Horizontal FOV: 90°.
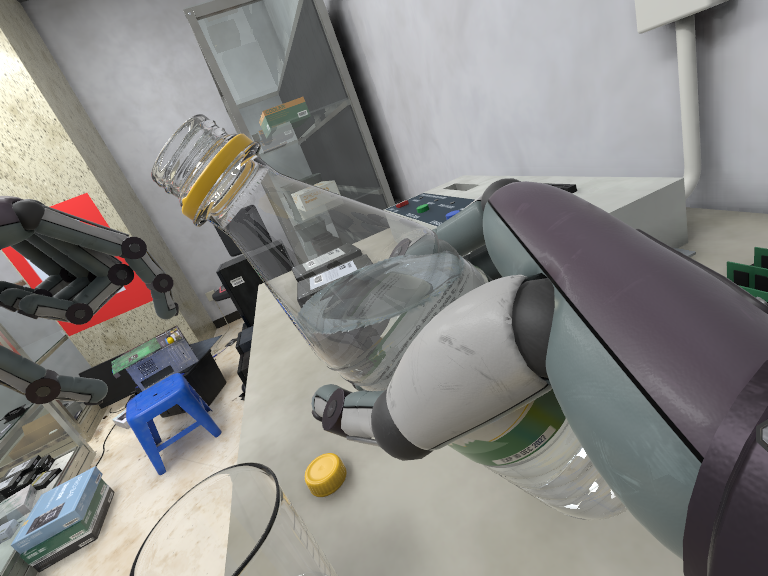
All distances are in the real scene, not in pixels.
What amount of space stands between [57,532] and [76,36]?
3.060 m

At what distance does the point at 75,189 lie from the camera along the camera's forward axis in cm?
244.2

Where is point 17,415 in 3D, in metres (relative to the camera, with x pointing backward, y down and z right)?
(-1.875, 0.624, -1.795)

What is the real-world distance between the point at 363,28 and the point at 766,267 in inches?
53.22

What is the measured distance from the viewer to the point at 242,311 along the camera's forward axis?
1.991 meters

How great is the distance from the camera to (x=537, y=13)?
60.2cm

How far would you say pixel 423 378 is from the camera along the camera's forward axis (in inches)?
3.72

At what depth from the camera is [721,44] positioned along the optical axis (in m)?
0.401

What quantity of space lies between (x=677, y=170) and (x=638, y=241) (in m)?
0.558

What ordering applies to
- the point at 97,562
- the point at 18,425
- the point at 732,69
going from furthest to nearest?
the point at 18,425 → the point at 97,562 → the point at 732,69

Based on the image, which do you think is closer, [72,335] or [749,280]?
[749,280]

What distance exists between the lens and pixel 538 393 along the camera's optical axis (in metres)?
0.085

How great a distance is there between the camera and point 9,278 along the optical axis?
2939 mm

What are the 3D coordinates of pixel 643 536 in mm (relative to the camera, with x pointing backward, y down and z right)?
(-196, 127, 133)

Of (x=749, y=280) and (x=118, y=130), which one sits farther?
(x=118, y=130)

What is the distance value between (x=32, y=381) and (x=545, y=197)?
29.9 cm

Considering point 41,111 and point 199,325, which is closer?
point 41,111

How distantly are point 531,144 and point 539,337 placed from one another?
30.47 inches

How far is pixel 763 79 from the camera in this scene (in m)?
0.381

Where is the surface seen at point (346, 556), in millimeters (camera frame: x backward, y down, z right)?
(-243, 170, -24)

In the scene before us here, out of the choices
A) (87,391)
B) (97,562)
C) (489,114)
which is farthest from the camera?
(97,562)

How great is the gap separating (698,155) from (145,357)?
2346 mm

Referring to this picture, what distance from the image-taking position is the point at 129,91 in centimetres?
282.0
